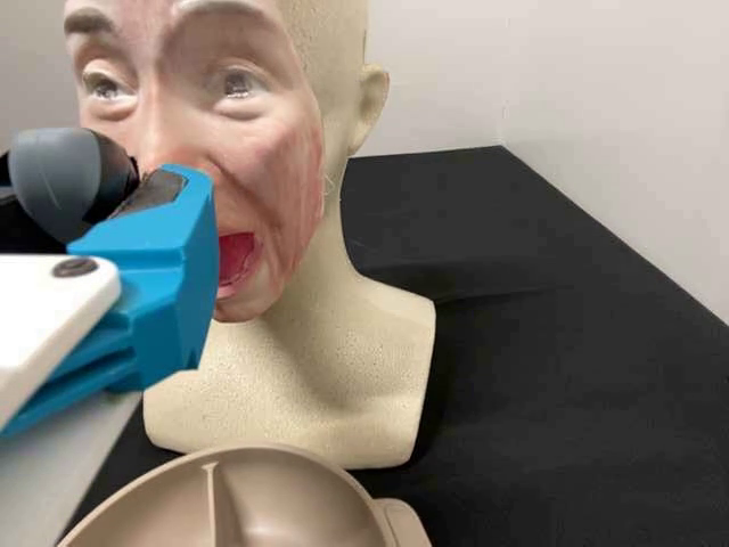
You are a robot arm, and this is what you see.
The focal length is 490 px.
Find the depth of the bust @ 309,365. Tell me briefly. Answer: Its depth is about 32.7 cm.
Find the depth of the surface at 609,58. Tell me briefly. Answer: Its depth is about 57.0 cm.
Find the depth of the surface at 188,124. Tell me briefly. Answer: Its depth is about 20.3 cm.
